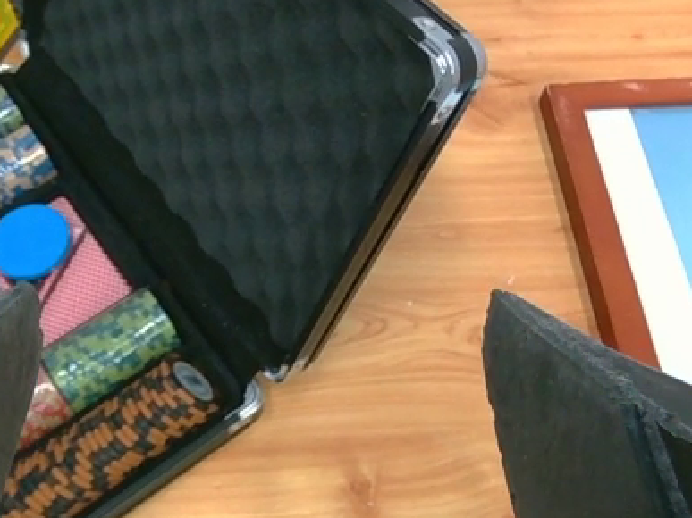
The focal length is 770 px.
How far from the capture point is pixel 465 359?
45.8cm

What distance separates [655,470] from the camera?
0.090 meters

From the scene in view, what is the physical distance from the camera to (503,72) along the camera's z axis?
566 mm

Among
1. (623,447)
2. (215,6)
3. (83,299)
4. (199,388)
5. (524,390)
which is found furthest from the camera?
(83,299)

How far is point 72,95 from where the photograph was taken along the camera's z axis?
482 mm

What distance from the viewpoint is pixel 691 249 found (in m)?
0.489

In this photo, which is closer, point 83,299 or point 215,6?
point 215,6

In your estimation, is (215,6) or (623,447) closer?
(623,447)

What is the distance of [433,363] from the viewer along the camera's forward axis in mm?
456

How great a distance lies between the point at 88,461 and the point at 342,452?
0.135 m

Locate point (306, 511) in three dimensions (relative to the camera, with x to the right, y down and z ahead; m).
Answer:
(-0.022, 0.132, 0.412)

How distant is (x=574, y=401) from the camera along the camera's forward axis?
0.110 meters

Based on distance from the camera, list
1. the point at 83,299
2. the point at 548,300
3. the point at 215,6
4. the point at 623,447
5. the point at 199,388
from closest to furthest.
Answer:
the point at 623,447 → the point at 215,6 → the point at 199,388 → the point at 83,299 → the point at 548,300

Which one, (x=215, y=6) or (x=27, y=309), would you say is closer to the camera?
(x=27, y=309)

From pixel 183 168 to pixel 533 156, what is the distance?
241 millimetres

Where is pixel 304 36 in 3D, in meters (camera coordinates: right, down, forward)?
(-0.018, -0.096, 0.329)

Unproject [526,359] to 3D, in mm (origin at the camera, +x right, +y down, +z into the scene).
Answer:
(28, 16, 129)

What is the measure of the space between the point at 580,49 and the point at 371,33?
1.088 feet

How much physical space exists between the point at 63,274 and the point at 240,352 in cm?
13.0

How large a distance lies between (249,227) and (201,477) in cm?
13.8

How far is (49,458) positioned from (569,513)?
1.069 feet

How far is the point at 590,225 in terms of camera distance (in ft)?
1.597

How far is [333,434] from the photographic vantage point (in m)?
0.432
